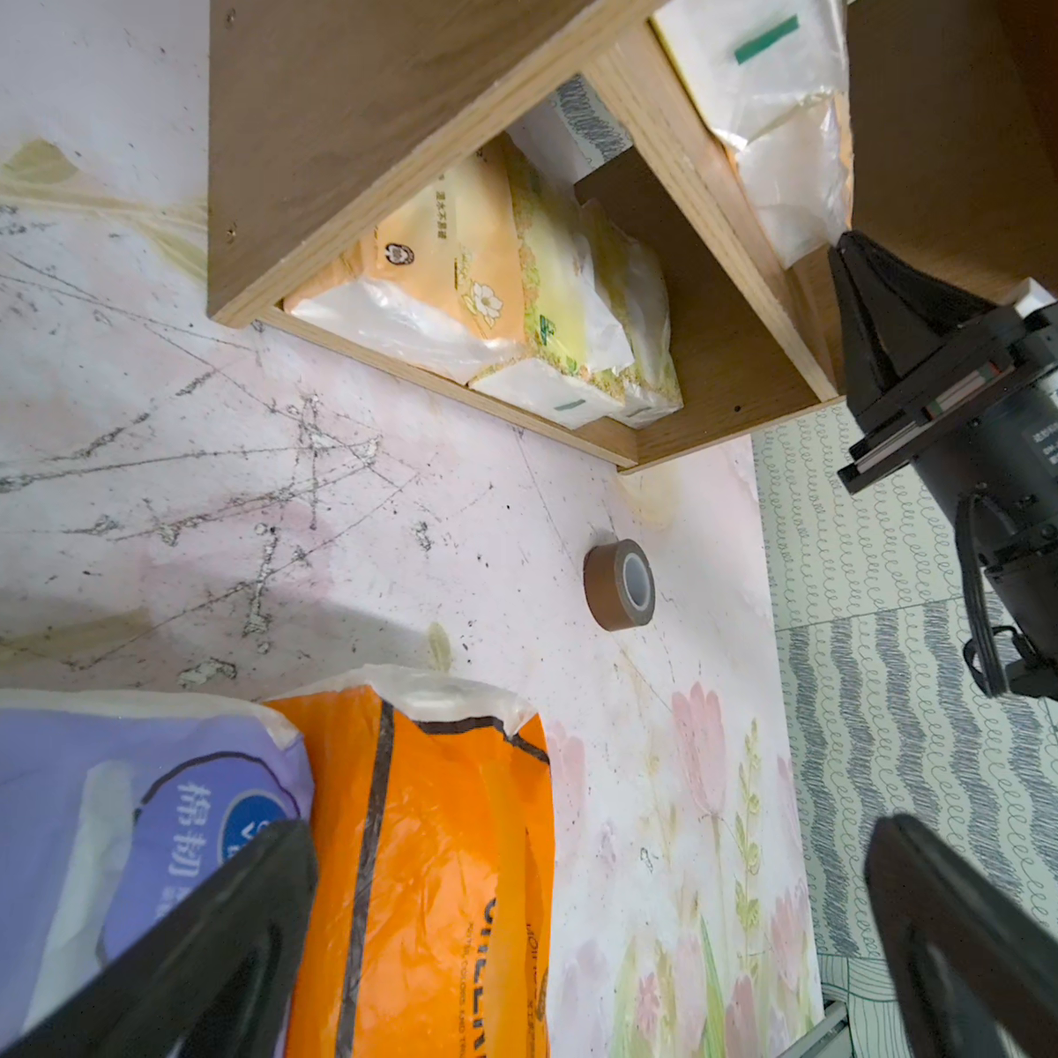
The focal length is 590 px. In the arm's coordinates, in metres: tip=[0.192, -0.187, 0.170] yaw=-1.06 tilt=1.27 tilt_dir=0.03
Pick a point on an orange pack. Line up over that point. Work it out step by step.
Orange pack: at (433, 825)
Where the gripper would land: (138, 871)
Gap right in the picture: about 0.039 m
Gap up in the picture: about 0.010 m
Picture right, in the arm's axes = (cos(yaw), sin(yaw)) = (cos(-1.06), sin(-1.06)) = (0.489, -0.872)
Picture up, in the arm's axes = (-sin(yaw), cos(yaw)) = (0.872, 0.489)
Move = gap right * picture right + gap up * picture up = 0.039 * (0.489, -0.872) + 0.010 * (0.872, 0.489) = (0.028, -0.029) m
Goal = tip + move = (0.192, -0.187) + (0.028, -0.029) = (0.220, -0.216) m
Length of the move = sqrt(0.028^2 + (-0.029)^2) = 0.040 m
Lined up before the move (within 0.02 m)? 0.040 >= 0.02, so no
